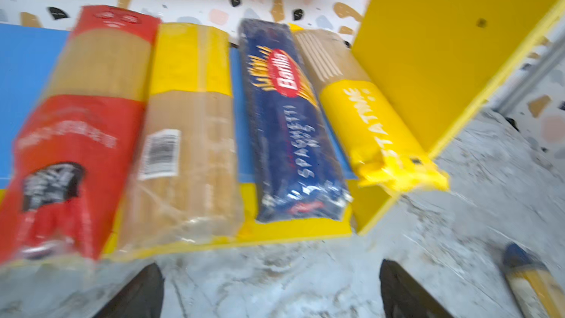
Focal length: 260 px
<question>If you stood beside the camera facing the same way as the lens, which side is the red bag at (71, 150) on, left or right?</question>
<answer>left</answer>
<question>Would nudging the camera rightward bring the red bag at (71, 150) closer to the middle of the view?</question>
<answer>no</answer>
<question>Which of the image's two halves, left or right, should you print if you want the part of the yellow-banded bag at (190, 202) in the print?</question>
<answer>left</answer>
